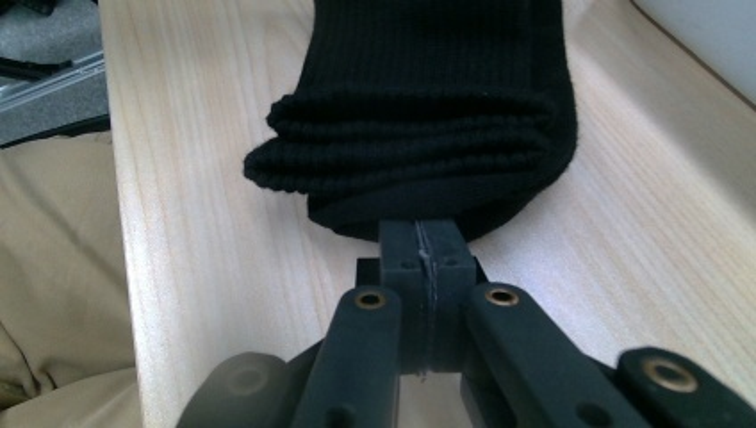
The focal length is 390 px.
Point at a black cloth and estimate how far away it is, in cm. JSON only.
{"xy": [423, 125], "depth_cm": 9.3}
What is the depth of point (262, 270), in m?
0.119
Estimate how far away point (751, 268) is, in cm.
10.3
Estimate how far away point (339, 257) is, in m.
0.118
